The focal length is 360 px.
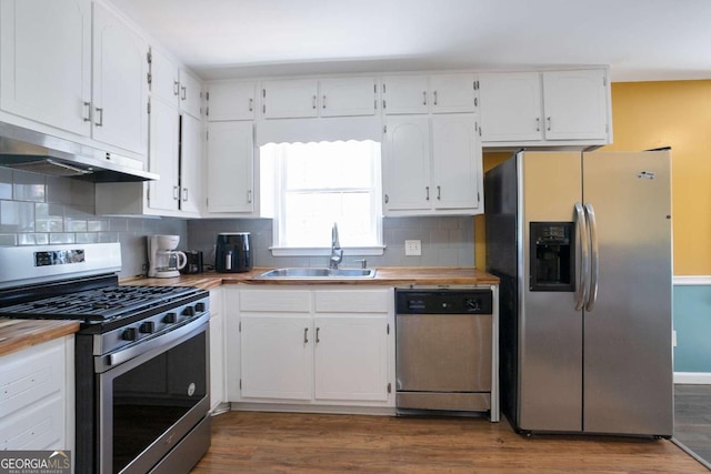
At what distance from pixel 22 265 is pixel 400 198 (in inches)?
82.6

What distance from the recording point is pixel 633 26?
2.11 m

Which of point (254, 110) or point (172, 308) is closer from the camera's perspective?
point (172, 308)

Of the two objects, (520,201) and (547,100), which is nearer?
(520,201)

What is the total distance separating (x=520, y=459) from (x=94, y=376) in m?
2.04

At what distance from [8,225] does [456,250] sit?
270cm

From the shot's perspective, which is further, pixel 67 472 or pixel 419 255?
pixel 419 255

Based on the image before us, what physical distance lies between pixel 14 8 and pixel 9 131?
59cm

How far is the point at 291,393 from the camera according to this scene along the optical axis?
239cm

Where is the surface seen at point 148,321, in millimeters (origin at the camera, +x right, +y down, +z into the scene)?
(-849, 346, 1492)

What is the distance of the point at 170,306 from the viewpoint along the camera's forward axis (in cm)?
165

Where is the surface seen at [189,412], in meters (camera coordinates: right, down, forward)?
(-0.82, 0.87, 1.80)

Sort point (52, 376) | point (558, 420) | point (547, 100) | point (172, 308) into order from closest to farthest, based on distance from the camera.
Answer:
point (52, 376) → point (172, 308) → point (558, 420) → point (547, 100)

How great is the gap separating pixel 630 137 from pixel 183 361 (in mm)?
3523

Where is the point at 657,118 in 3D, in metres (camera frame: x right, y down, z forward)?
(2.38, -0.94, 2.88)

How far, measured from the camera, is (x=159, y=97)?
7.45 ft

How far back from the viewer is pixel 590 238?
2021mm

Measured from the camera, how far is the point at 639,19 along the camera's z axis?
6.71 feet

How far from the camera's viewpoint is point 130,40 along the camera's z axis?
79.7 inches

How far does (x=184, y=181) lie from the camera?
2527 millimetres

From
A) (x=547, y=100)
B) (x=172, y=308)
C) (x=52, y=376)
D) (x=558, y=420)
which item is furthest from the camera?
(x=547, y=100)

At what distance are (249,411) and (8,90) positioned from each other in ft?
7.01

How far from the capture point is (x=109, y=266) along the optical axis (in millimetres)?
2033
